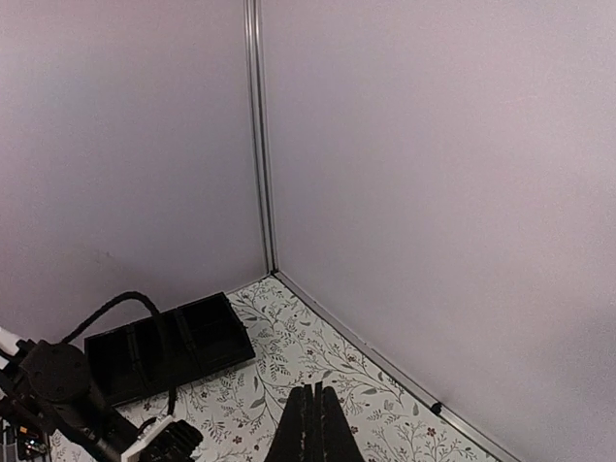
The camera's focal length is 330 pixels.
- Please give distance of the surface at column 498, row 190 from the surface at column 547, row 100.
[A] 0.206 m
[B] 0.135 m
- B
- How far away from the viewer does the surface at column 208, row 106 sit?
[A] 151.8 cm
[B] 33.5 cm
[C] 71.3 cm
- C
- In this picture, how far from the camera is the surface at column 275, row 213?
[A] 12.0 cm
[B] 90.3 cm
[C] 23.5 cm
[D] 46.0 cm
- B
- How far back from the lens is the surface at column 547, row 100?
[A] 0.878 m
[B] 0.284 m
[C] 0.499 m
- B
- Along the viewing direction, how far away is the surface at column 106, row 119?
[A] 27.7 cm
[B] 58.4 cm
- B
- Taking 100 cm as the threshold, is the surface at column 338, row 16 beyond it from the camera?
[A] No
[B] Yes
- A
